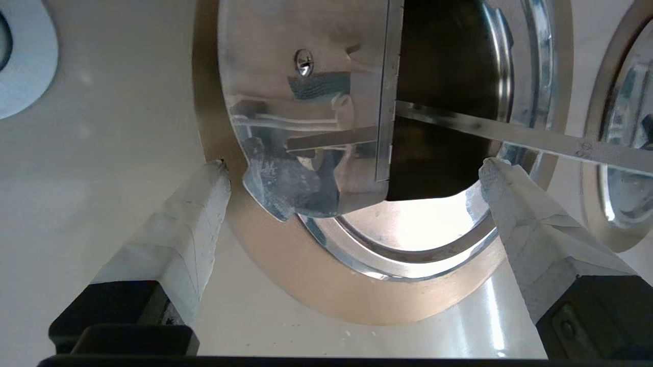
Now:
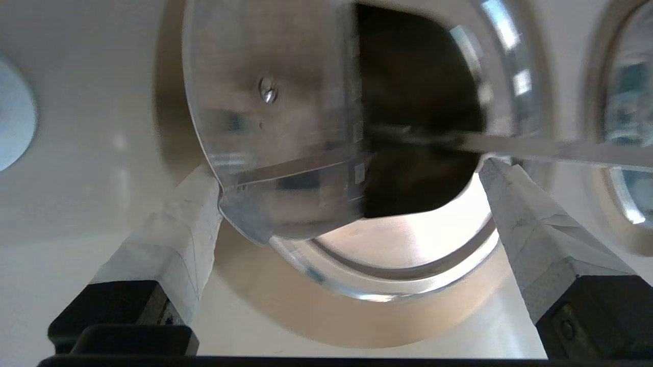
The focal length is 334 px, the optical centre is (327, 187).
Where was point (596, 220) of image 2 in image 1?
[582, 216]
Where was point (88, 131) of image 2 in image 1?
[113, 81]
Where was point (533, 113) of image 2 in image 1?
[549, 108]
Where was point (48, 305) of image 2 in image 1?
[65, 269]
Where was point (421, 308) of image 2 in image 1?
[424, 289]
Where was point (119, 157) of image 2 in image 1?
[147, 114]
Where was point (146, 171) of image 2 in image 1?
[174, 132]
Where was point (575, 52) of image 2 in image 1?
[596, 49]
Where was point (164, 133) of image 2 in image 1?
[196, 93]
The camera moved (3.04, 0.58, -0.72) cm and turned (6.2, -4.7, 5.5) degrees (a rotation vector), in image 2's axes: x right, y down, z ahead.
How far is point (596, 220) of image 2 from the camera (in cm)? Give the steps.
In image 1: (582, 216)
Lens distortion: small
Corrected for the turn = (582, 216) rotated by (-6.2, 4.7, -5.5) degrees = (635, 228)
Parallax in x = 635 - 596 = 39 px
Pixels from centre = 635 - 327 = 308 px
Depth = (focal length · move right - pixels from centre · move ahead) / parallax = (334 · 3.04 - 308 · (-0.72)) / 39 = (1015.36 - (-221.76)) / 39 = 1237.12 / 39 = 31.7 cm
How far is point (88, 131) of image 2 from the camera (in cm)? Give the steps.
In image 1: (113, 81)
Lens distortion: small
Corrected for the turn = (113, 81) rotated by (-6.2, 4.7, -5.5) degrees = (148, 142)
Parallax in x = 148 - 88 = 60 px
Pixels from centre = 148 - 327 = -179 px
Depth = (focal length · move right - pixels from centre · move ahead) / parallax = (334 · 3.04 - (-179) · (-0.72)) / 60 = (1015.36 - 128.88) / 60 = 886.48 / 60 = 14.8 cm
